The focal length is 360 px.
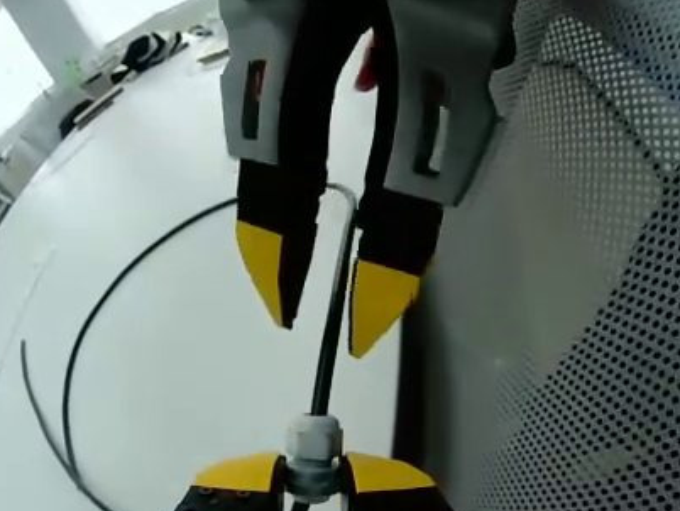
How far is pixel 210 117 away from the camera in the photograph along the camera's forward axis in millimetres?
566

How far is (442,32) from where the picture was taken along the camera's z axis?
7.1 cm

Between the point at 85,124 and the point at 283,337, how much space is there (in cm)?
122.5

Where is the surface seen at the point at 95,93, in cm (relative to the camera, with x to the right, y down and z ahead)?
(-105.7, -76.1, 120.7)

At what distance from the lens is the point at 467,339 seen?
8.83 inches

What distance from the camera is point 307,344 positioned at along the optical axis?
0.256 meters

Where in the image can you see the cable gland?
[312,440]

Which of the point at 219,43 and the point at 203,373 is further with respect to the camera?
the point at 219,43

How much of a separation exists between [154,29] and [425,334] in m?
2.661

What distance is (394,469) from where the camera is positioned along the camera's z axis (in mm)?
88

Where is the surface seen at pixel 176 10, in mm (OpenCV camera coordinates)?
(-1026, -1677, 1800)

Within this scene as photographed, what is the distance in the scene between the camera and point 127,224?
0.430 metres

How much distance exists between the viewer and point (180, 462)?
214 millimetres

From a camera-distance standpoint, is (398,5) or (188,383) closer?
(398,5)

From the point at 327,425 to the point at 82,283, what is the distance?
1.427 feet

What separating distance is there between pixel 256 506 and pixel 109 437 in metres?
0.268

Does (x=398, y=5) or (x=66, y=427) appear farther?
(x=66, y=427)

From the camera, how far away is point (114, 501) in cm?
19.7
